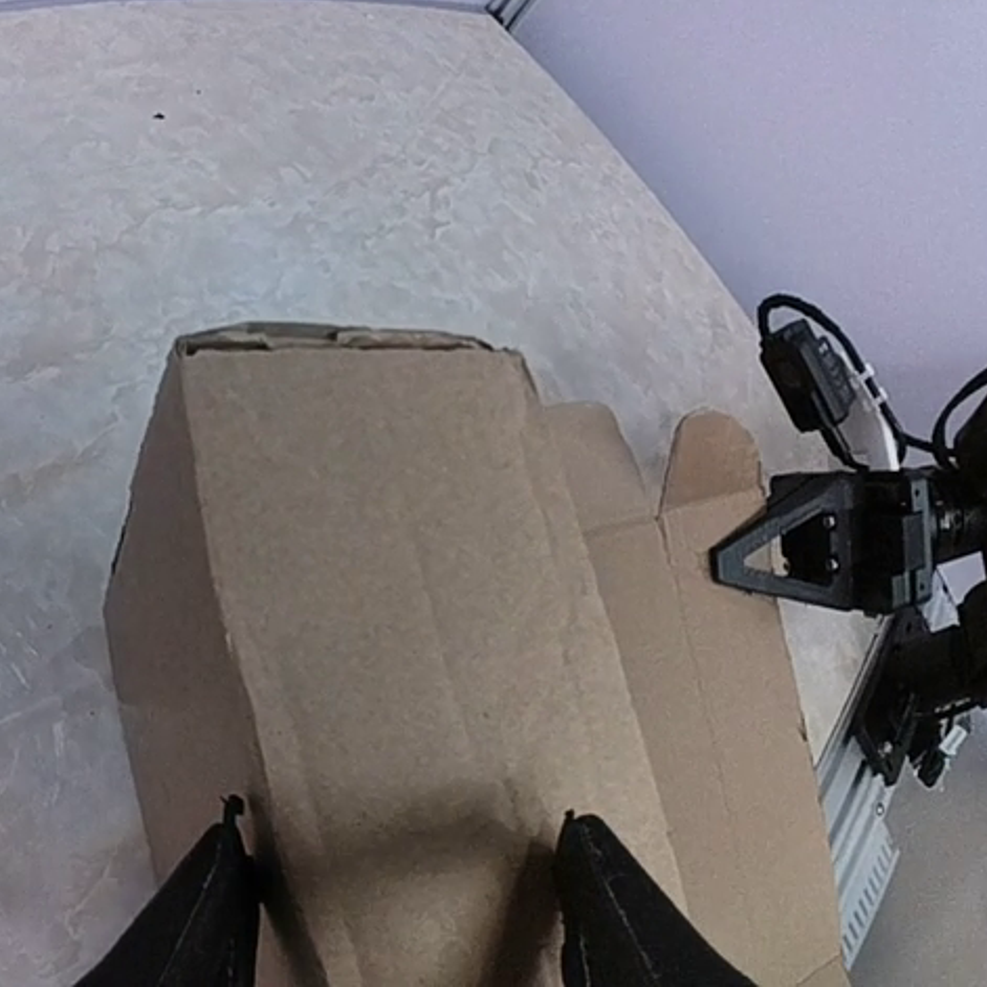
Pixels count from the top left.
Ignoring sideways offset, the cardboard box near 359,608 is ahead of the fingertips along the tool axis by 0.022m.
Aiming the end effector at the cardboard box near 359,608 requires, in the camera image, a move up.
The TCP must translate sideways to align with the cardboard box near 359,608, by 0.006m left.
